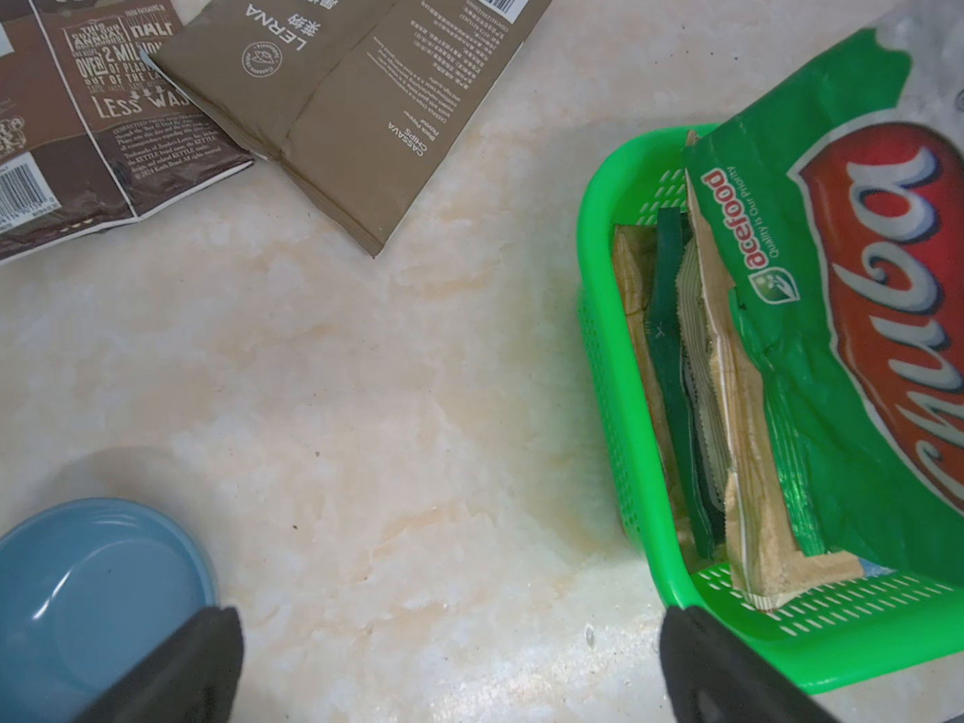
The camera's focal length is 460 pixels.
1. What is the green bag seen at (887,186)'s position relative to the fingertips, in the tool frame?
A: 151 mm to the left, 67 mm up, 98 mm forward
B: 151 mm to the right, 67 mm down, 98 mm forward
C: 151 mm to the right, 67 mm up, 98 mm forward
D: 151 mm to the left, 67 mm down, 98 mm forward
C
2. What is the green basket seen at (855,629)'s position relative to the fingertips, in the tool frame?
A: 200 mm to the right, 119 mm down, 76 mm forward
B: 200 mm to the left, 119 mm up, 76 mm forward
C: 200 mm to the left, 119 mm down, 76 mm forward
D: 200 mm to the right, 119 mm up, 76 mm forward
A
